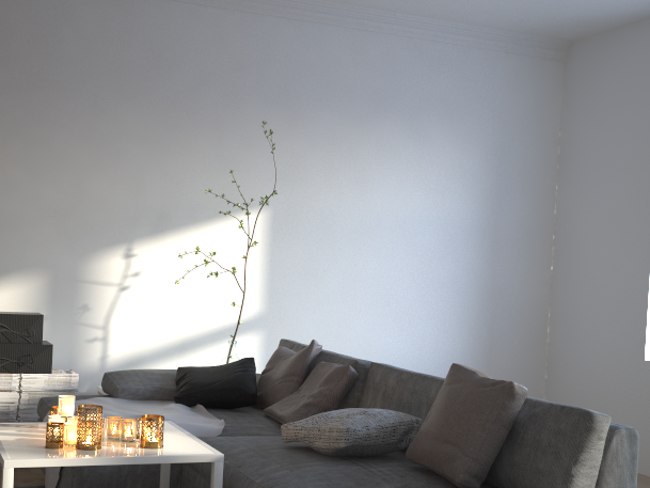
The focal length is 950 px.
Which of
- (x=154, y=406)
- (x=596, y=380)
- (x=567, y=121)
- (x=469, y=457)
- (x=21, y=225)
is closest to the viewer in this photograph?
(x=469, y=457)

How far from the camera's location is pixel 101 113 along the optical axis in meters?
5.41

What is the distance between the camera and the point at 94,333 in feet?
17.7

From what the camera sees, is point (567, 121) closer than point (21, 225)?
No

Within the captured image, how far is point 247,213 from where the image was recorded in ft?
17.5

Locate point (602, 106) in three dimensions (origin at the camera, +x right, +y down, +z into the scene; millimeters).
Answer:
(1809, -896, 6368)

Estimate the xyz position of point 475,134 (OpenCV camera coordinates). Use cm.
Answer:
(100, -73, 646)

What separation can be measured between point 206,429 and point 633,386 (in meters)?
3.08

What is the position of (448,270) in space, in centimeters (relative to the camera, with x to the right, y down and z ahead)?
(82, 18, 637)

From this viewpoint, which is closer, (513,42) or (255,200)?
(255,200)

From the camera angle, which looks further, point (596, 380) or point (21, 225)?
point (596, 380)

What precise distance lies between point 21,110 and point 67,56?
41cm

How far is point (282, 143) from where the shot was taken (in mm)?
5876

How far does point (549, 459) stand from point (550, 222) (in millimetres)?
3906

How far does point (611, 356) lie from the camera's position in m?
6.12

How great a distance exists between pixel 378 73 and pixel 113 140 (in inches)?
70.3

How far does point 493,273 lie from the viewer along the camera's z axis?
6518mm

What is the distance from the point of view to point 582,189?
6.49 m

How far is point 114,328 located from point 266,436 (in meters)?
1.79

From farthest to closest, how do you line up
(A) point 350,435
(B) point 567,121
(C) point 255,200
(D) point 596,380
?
(B) point 567,121
(D) point 596,380
(C) point 255,200
(A) point 350,435

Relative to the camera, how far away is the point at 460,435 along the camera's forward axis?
3.17 meters

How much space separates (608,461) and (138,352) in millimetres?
3197

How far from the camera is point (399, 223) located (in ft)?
20.4
